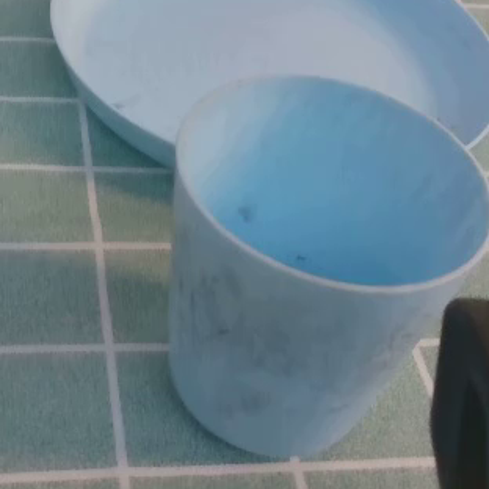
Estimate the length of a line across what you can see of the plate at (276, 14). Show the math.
True span: about 18.8 cm
Edge pixels: (58, 49), (476, 21)
Span in pixels = sqrt((476 - 58)^2 + (49 - 21)^2) = 419 px
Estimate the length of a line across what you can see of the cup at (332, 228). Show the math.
True span: about 10.3 cm
Edge pixels: (325, 449), (337, 82)
Span in pixels = sqrt((337 - 325)^2 + (449 - 82)^2) = 367 px
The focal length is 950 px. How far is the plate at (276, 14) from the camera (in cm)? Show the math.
Depth = focal length * true span / span in pixels = 950 * 18.8 / 419 = 42.6 cm
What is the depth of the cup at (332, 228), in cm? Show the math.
Depth = focal length * true span / span in pixels = 950 * 10.3 / 367 = 26.7 cm
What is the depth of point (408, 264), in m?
0.27
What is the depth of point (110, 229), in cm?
32.9
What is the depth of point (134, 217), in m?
0.34
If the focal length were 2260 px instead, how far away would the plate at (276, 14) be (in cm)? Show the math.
Depth = focal length * true span / span in pixels = 2260 * 18.8 / 419 = 101.4 cm
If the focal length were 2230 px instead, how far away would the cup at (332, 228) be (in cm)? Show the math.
Depth = focal length * true span / span in pixels = 2230 * 10.3 / 367 = 62.6 cm
